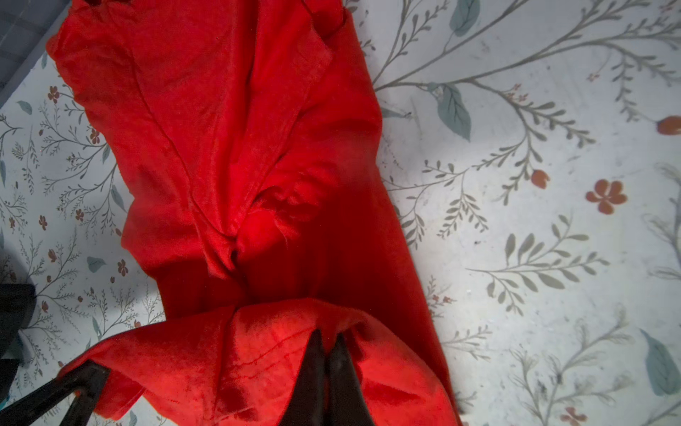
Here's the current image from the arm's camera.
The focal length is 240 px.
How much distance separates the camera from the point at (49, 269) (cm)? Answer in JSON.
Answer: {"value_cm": 30.1}
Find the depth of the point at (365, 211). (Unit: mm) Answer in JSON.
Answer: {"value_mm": 156}
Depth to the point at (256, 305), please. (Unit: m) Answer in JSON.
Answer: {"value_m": 0.157}
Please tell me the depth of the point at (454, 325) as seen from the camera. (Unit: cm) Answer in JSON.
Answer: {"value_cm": 15.9}
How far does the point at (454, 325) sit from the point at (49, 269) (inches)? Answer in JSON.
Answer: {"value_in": 18.1}
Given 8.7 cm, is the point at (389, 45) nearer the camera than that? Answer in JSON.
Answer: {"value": false}
